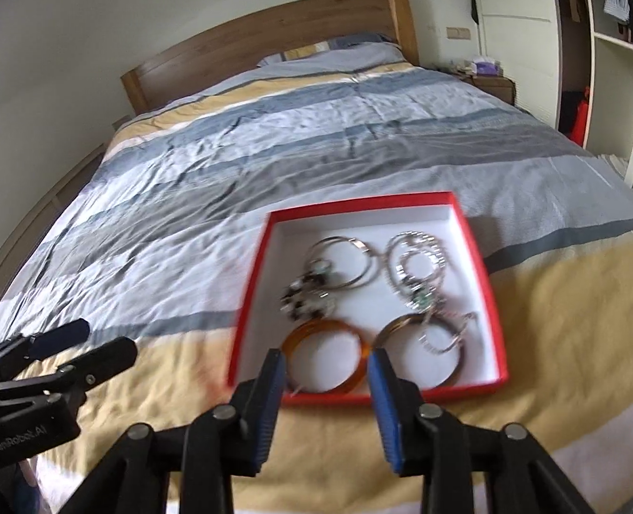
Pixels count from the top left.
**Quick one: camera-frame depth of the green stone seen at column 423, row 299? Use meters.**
0.243 m

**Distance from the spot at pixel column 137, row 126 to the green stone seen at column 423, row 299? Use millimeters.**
1673 mm

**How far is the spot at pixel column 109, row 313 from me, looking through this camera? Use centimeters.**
33.8 cm

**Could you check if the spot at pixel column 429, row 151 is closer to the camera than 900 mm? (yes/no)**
yes

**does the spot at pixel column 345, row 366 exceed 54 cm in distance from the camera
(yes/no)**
no

